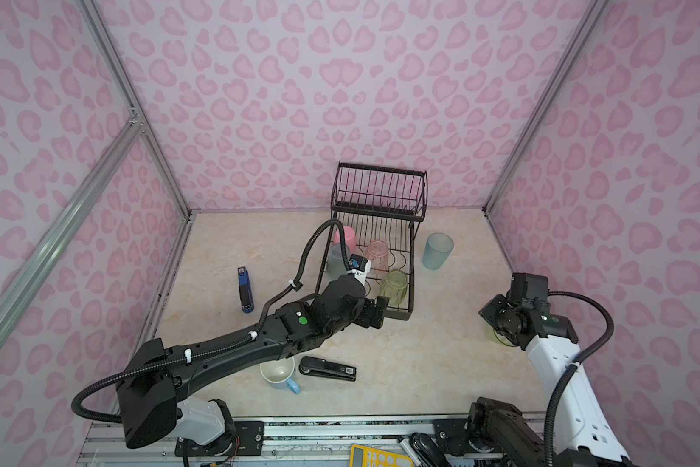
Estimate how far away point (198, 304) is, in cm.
98.5
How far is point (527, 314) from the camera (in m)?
0.566
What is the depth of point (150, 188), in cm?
104.7
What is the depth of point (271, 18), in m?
0.789
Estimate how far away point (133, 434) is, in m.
0.409
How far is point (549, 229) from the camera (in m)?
0.958
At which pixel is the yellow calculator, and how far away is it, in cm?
(360, 456), 70.9 cm
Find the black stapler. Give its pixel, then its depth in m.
(309, 365), 0.806 m
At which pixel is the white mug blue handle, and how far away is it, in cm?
(278, 375), 83.9 cm
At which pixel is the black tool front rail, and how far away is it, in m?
(431, 455), 0.687 m
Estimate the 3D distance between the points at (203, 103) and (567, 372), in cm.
104.3
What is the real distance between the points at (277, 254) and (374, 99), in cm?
58.4
